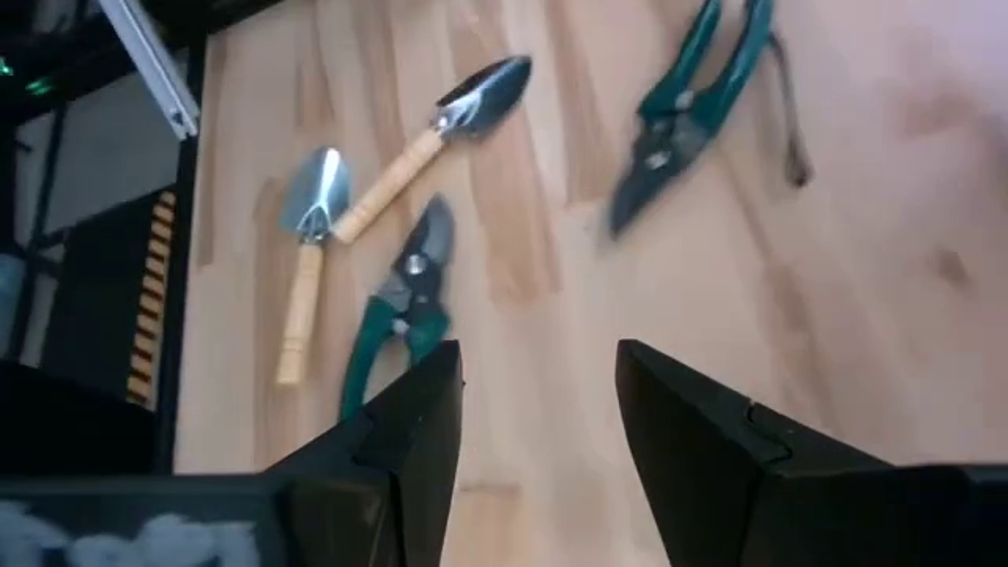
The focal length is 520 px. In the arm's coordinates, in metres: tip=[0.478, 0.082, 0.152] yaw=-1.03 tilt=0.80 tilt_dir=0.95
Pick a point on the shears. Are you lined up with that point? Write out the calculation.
Shears: pixel (396, 307)
Going straight down, the gripper lands at: (648, 427)
Offset right in the image ≈ -0.132 m
Offset up in the image ≈ 0.069 m
Image right, in the arm's axes = (cos(yaw), sin(yaw)) = (cos(-1.03), sin(-1.03)) = (0.515, -0.857)
Image up, in the arm's axes = (-sin(yaw), cos(yaw)) = (0.857, 0.515)
Move = offset right × image right + offset up × image up = -0.132 × (0.515, -0.857) + 0.069 × (0.857, 0.515) = (-0.009, 0.149) m
New position = tip + move = (0.478, 0.082) + (-0.009, 0.149) = (0.469, 0.231) m
Distance to move = √((-0.009)² + 0.149²) = 0.149 m
Lined up (within 0.02 m)? 0.149 ≥ 0.02, so no
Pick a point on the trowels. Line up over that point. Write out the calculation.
Trowels: pixel (465, 101)
Going straight down, the gripper lands at: (648, 427)
Offset right in the image ≈ -0.094 m
Offset up in the image ≈ 0.205 m
Image right, in the arm's axes = (cos(yaw), sin(yaw)) = (cos(-1.03), sin(-1.03)) = (0.515, -0.857)
Image up, in the arm's axes = (-sin(yaw), cos(yaw)) = (0.857, 0.515)
Move = offset right × image right + offset up × image up = -0.094 × (0.515, -0.857) + 0.205 × (0.857, 0.515) = (0.127, 0.186) m
New position = tip + move = (0.478, 0.082) + (0.127, 0.186) = (0.605, 0.268) m
Distance to move = √(0.127² + 0.186²) = 0.225 m
Lined up before moving (within 0.02 m)? 0.225 ≥ 0.02, so no
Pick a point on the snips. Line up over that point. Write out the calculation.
Snips: pixel (693, 95)
Going straight down, the gripper lands at: (648, 427)
Offset right in the image ≈ 0.042 m
Offset up in the image ≈ 0.173 m
Image right, in the arm's axes = (cos(yaw), sin(yaw)) = (cos(-1.03), sin(-1.03)) = (0.515, -0.857)
Image up, in the arm's axes = (-sin(yaw), cos(yaw)) = (0.857, 0.515)
Move = offset right × image right + offset up × image up = 0.042 × (0.515, -0.857) + 0.173 × (0.857, 0.515) = (0.170, 0.053) m
New position = tip + move = (0.478, 0.082) + (0.170, 0.053) = (0.648, 0.135) m
Distance to move = √(0.170² + 0.053²) = 0.178 m
Lined up before moving (within 0.02 m)? 0.178 ≥ 0.02, so no
